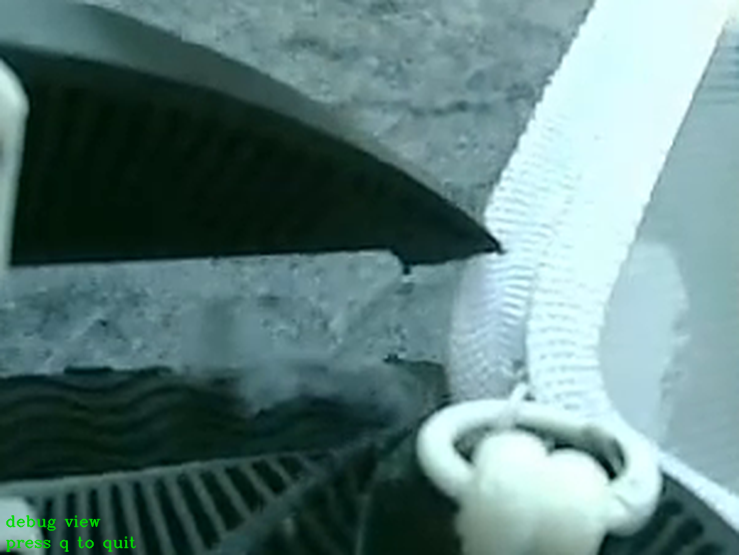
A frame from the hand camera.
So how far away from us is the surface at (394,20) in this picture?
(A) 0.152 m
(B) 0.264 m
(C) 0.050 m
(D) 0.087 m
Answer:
(B)
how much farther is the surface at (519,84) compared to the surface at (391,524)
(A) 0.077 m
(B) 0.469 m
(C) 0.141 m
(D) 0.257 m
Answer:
(C)
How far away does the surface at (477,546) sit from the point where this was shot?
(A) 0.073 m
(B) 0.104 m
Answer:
(B)
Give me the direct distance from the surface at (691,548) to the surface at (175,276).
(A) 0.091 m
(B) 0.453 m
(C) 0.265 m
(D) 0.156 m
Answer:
(D)
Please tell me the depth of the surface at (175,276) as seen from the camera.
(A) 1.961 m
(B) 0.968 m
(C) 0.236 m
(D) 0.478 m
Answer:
(C)
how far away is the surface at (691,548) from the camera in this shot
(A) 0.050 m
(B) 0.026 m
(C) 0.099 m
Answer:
(C)
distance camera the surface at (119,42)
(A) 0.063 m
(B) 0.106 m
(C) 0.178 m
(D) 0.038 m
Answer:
(B)
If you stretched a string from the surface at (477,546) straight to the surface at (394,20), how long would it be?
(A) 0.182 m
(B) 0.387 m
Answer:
(A)
